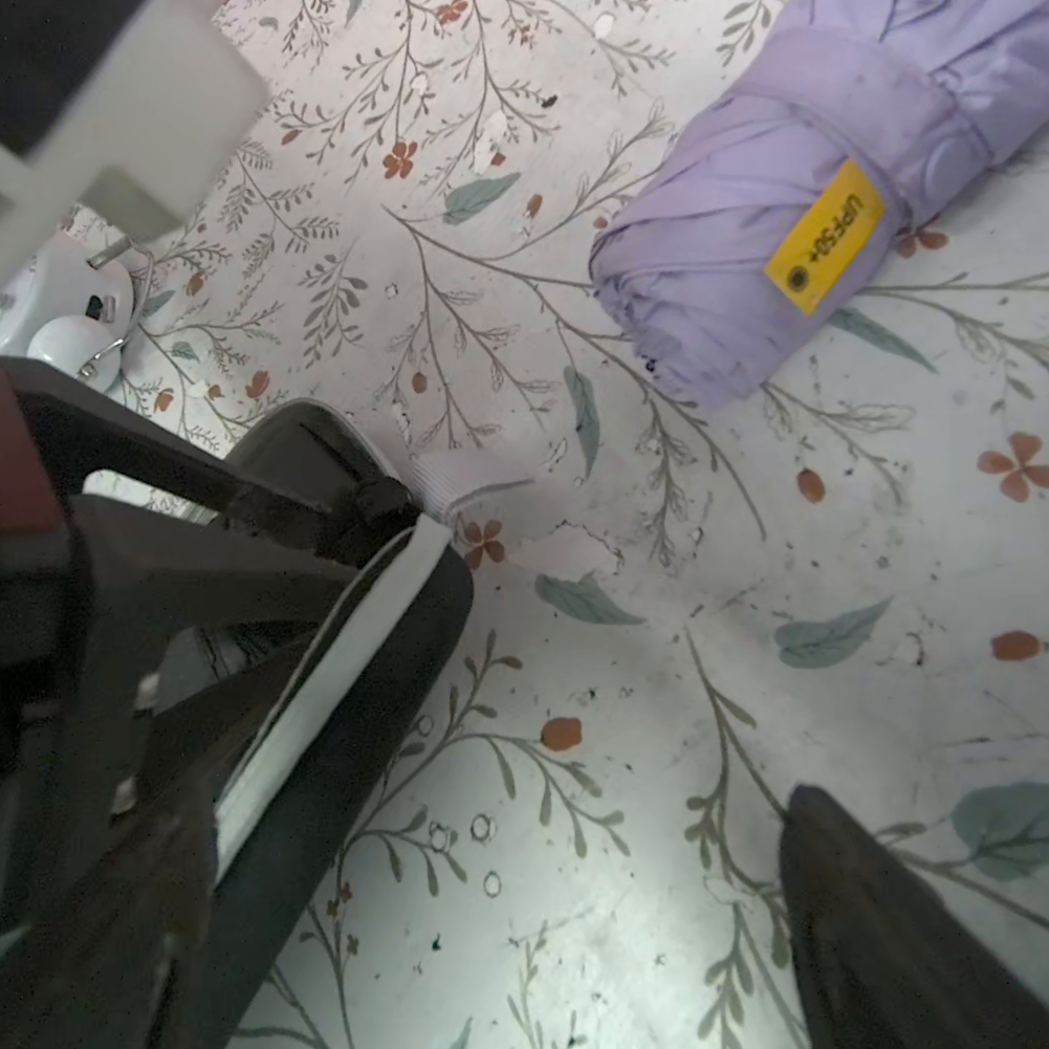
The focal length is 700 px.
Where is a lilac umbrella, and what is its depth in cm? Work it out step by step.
Location: (902, 131)
Endpoints: (786, 5), (1004, 161)
Size in pixels = √((1004 − 786)² + (161 − 5)²) = 268 px
Real size ≈ 6.2 cm
Depth = focal length × real size / size in pixels = 700 × 6.2 / 268 = 16.2 cm
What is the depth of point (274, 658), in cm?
14.3
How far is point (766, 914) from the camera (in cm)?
14.7
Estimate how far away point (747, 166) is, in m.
0.161
